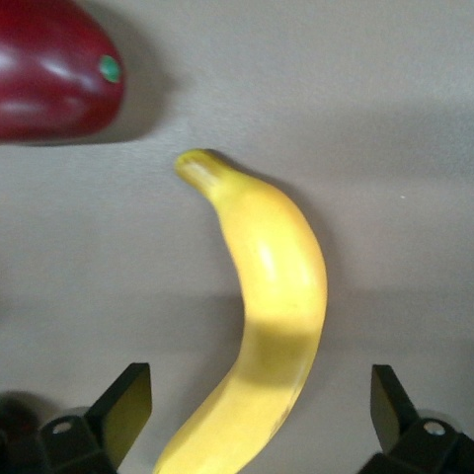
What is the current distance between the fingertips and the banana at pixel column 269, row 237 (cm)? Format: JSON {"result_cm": 6.4}
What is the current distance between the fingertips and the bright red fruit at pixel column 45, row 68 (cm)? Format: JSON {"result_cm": 14.7}
